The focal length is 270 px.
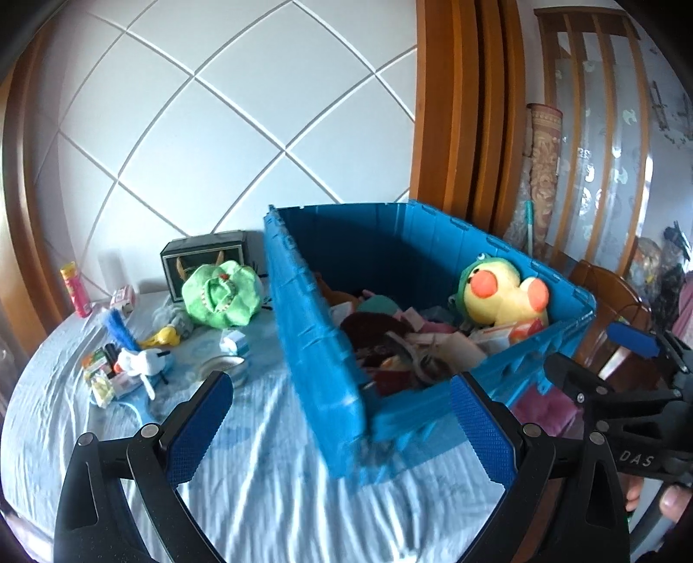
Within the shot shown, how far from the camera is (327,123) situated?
2.372ft

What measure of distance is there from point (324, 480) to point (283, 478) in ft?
0.212

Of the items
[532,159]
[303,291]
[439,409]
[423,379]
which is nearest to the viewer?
[439,409]

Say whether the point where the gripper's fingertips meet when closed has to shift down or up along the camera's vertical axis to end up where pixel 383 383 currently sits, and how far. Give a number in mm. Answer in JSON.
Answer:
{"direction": "down", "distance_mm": 56}

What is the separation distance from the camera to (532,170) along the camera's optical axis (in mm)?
884

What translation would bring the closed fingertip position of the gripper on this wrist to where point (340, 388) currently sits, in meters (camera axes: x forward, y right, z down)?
(0.035, 0.000, 0.025)

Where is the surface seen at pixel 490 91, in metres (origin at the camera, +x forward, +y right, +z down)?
(0.622, 0.526, -0.722)

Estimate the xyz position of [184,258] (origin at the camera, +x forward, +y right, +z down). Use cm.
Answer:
(68.6, -46.2, -11.0)

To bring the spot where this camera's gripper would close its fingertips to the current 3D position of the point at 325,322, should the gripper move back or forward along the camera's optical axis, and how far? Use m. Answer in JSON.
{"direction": "forward", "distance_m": 0.080}

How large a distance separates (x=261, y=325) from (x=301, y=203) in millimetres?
424

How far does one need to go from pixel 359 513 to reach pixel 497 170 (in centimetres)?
109.3

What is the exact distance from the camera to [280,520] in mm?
282

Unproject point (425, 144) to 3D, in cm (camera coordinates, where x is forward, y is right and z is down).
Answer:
(73.2, 26.9, -48.6)

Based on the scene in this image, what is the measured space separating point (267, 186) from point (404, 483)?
85.4 centimetres

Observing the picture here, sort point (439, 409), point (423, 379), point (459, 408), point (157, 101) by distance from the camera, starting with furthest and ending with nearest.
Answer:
1. point (157, 101)
2. point (423, 379)
3. point (439, 409)
4. point (459, 408)

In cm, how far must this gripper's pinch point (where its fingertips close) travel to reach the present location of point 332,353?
5.7

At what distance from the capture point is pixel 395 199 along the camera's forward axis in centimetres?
92.4

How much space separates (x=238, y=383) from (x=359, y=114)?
853 mm

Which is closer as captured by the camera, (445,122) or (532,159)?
(445,122)

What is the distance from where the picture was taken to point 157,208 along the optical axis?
691 millimetres

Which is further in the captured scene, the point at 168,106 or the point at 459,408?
the point at 168,106

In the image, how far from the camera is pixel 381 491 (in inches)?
13.03

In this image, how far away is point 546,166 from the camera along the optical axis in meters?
0.829

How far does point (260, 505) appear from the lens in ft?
0.983

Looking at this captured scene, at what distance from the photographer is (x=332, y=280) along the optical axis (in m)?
0.719

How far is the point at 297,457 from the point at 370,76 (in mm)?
1048

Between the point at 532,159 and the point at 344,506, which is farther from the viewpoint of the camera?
the point at 532,159
